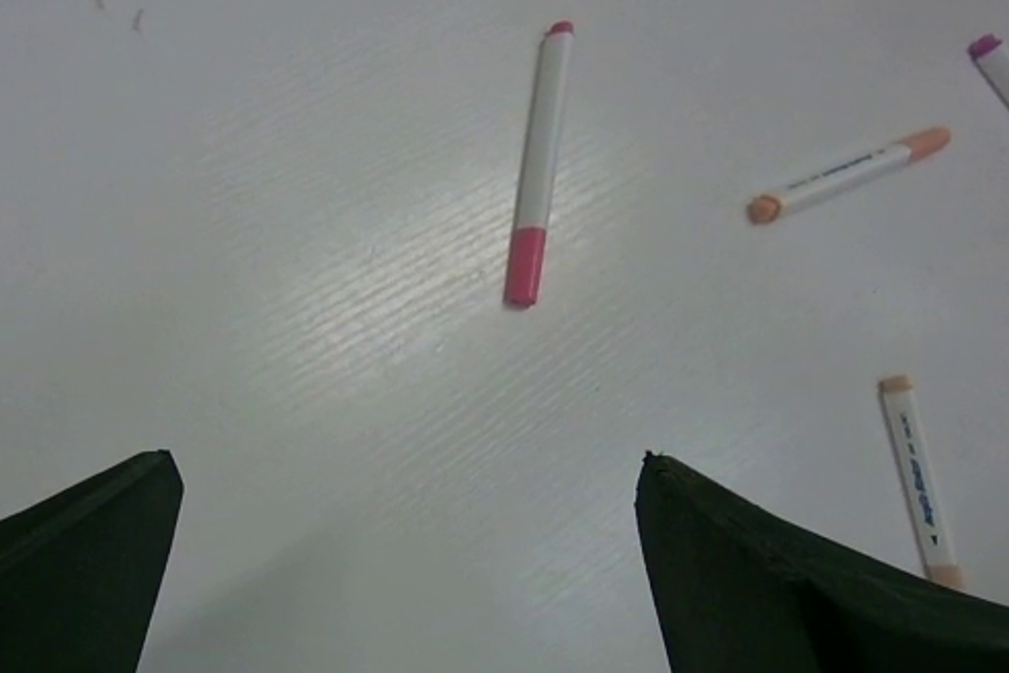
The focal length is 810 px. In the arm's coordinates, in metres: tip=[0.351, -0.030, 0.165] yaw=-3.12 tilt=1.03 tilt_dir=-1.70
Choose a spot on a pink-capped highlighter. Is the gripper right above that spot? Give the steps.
Pink-capped highlighter: pixel (558, 44)
Spot straight below the gripper: (313, 481)
Gap right in the picture ≈ 0.099 m
Gap up in the picture ≈ 0.182 m
Picture right, in the arm's axes = (cos(yaw), sin(yaw)) = (cos(-3.12), sin(-3.12)) = (-1.000, -0.022)
Picture up, in the arm's axes = (-sin(yaw), cos(yaw)) = (0.022, -1.000)
Move = gap right × picture right + gap up × picture up = 0.099 × (-1.000, -0.022) + 0.182 × (0.022, -1.000) = (-0.095, -0.184) m
New position = tip + move = (0.351, -0.030) + (-0.095, -0.184) = (0.256, -0.214) m
Length of the move = √((-0.095)² + (-0.184)²) = 0.207 m
Lined up (within 0.02 m)? 0.207 ≥ 0.02, so no
